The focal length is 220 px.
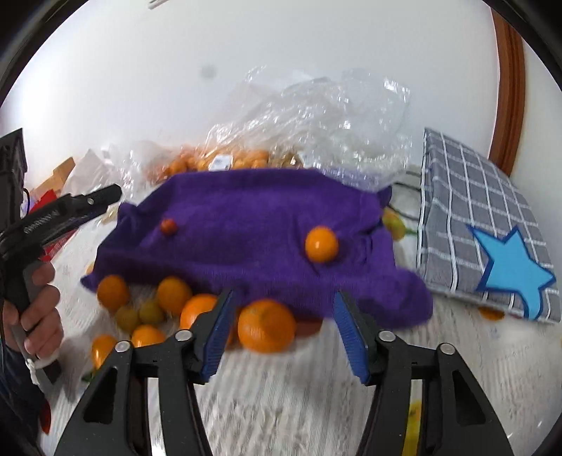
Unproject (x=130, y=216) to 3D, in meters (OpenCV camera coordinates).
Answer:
(-0.222, -0.031, 0.253)

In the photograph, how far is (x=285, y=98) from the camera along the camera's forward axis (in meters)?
0.369

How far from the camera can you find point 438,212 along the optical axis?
21.7 cm

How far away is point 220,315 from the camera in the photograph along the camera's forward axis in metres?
0.090

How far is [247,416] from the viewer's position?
0.352 feet

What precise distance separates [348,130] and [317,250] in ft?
0.726

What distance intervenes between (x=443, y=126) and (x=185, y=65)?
0.616 meters

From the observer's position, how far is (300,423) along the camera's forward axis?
102 millimetres

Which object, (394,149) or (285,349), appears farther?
(394,149)

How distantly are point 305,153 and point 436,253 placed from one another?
25.2 centimetres

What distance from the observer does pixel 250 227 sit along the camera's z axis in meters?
0.259

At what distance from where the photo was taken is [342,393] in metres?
0.116

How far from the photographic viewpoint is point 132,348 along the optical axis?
61mm

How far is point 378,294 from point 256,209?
202mm

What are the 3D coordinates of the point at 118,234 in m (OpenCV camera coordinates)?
(-0.226, -0.005, 0.229)

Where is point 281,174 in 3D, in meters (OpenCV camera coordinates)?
(-0.006, -0.096, 0.315)

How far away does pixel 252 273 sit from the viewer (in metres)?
0.161

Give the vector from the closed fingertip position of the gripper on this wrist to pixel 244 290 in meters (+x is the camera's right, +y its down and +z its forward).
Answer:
(-0.033, 0.004, 0.036)

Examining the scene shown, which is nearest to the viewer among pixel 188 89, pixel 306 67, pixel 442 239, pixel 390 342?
pixel 390 342

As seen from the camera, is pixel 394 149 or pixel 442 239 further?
pixel 394 149

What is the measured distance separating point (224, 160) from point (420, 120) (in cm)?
43.3

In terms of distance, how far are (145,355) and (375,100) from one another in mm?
321

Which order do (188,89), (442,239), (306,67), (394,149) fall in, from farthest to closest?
(188,89), (306,67), (394,149), (442,239)

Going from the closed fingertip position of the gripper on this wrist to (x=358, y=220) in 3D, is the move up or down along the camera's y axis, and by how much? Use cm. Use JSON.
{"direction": "up", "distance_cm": 5.8}

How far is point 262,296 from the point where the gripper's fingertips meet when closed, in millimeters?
41

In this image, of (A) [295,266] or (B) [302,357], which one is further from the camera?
(A) [295,266]

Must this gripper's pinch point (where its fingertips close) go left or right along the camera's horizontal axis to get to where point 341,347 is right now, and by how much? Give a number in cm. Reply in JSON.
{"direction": "right", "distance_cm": 4.1}
